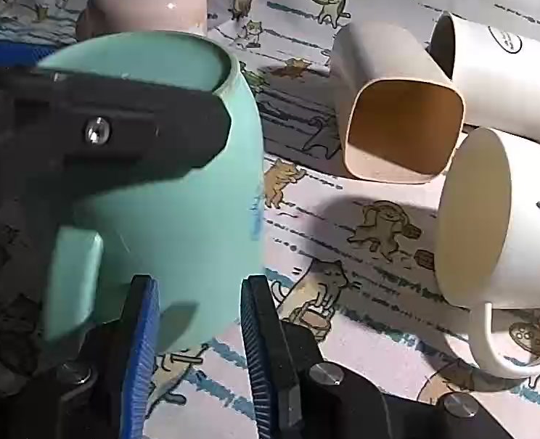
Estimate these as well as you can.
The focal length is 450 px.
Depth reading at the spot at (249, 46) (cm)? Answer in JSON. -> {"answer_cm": 40.2}
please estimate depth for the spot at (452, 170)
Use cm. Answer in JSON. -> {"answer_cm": 21.4}
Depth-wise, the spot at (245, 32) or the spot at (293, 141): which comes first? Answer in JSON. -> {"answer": "spot at (293, 141)"}
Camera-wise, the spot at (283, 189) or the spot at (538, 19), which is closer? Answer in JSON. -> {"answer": "spot at (283, 189)"}
